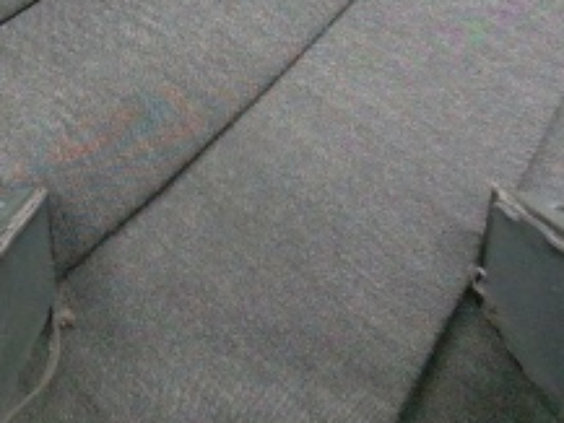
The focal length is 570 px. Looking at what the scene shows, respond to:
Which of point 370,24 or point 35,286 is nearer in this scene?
point 35,286

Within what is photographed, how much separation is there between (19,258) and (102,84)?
4.6 centimetres

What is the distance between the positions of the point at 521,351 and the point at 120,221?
63 millimetres

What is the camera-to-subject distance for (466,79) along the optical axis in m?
0.114

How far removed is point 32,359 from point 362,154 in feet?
0.211

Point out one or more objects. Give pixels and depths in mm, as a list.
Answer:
- flat cloth (274,193): 98 mm

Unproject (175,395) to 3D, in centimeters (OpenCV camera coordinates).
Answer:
(-1.5, 2.6, 8.1)

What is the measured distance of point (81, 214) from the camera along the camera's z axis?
0.302ft

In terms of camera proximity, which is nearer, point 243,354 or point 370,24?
point 243,354

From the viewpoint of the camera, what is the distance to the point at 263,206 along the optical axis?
9.6cm

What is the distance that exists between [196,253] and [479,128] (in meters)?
0.058

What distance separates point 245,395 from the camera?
3.22 inches

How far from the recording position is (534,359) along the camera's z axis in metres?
0.080

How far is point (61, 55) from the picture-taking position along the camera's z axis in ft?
0.356

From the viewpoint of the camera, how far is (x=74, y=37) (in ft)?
0.366

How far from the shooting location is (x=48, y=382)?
8.0cm

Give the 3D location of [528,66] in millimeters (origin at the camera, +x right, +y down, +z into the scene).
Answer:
(54, -32, 129)
